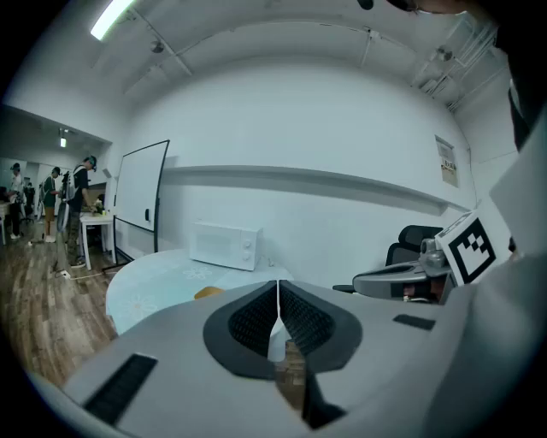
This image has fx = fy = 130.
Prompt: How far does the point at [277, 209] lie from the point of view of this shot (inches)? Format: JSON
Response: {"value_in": 42.7}

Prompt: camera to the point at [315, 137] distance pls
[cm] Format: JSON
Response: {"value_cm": 88.6}

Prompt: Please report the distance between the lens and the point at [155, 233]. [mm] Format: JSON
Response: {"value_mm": 945}

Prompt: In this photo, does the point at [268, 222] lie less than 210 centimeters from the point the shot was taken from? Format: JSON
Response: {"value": true}

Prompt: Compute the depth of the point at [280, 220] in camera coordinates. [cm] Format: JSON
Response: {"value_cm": 108.0}

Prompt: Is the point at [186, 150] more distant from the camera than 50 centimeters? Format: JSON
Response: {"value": true}

